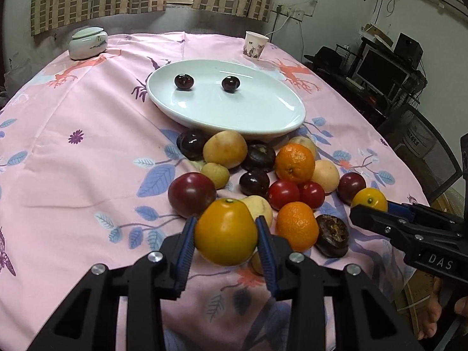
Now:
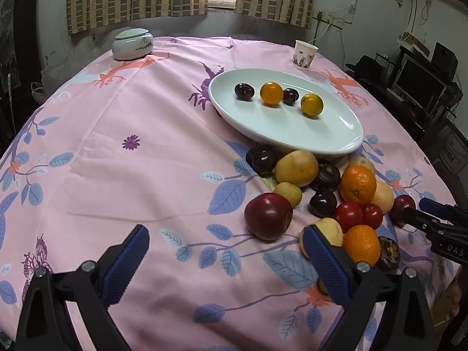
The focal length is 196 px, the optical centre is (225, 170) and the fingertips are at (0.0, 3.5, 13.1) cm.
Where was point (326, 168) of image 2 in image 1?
[259, 148]
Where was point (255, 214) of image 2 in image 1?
[176, 193]
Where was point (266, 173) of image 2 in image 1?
[196, 156]
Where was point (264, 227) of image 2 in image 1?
[185, 206]
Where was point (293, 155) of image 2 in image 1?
[218, 136]
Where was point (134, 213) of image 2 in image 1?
[73, 200]
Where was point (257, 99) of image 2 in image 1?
[196, 88]
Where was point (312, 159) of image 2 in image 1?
[238, 139]
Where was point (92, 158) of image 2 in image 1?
[42, 154]
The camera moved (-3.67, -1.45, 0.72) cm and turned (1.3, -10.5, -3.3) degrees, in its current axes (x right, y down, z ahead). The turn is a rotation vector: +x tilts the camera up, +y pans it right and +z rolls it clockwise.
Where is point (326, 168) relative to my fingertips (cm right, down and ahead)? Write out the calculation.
Match in image 1: (259, 148)
Lens distortion: too large to triangulate
Depth ≈ 20.5 cm
Right of the camera ≈ 11.8 cm
Down from the camera ≈ -0.2 cm
Offset = (right, down, depth) − fingertips = (11.8, -0.2, 20.5) − (0.0, 3.5, 13.1) = (11.8, -3.7, 7.4) cm
If I closed now, would that point be between the fingertips? no
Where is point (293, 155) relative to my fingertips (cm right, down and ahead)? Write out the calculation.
Match in image 1: (218, 136)
Lens distortion: too large to triangulate
Depth ≈ 18.2 cm
Right of the camera ≈ 6.7 cm
Down from the camera ≈ -1.4 cm
Offset = (right, down, depth) − fingertips = (6.7, -1.4, 18.2) − (0.0, 3.5, 13.1) = (6.7, -4.9, 5.1) cm
If I closed now, would that point be between the fingertips? no
